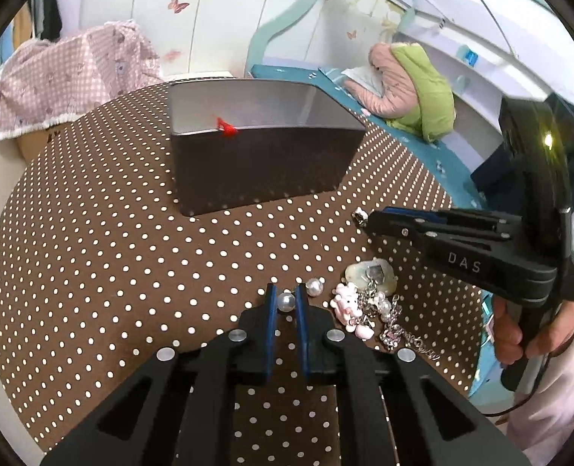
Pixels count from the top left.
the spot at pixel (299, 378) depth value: 11 centimeters.
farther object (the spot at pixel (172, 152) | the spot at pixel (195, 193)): The spot at pixel (195, 193).
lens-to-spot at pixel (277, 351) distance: 12 centimeters.
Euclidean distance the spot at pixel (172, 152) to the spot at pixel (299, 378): 15 centimeters.
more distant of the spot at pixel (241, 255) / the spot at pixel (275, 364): The spot at pixel (241, 255).
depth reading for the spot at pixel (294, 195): 19 centimeters.
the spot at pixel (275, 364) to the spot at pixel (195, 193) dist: 12 centimeters.
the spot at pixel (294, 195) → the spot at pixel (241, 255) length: 7 centimeters.
